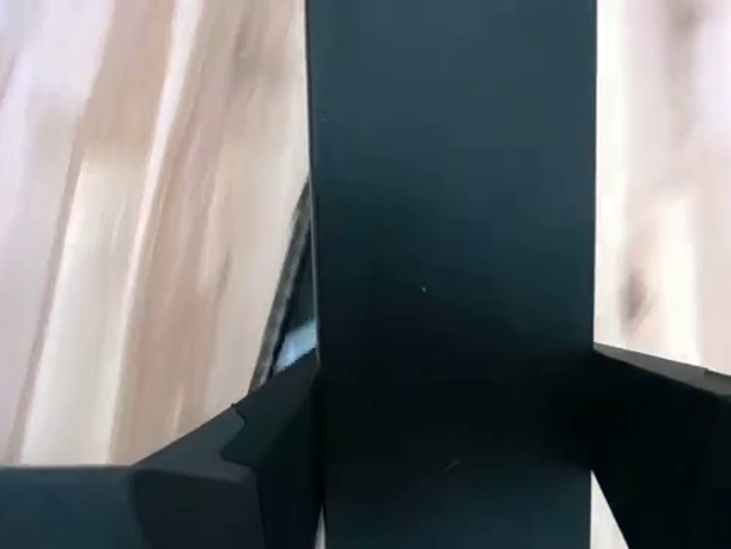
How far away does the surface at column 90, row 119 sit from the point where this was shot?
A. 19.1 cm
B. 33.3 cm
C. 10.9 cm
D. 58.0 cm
B. 33.3 cm
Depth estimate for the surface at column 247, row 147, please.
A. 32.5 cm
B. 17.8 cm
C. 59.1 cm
A. 32.5 cm
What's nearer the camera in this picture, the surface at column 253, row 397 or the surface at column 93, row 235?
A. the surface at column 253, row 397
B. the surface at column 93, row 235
A. the surface at column 253, row 397
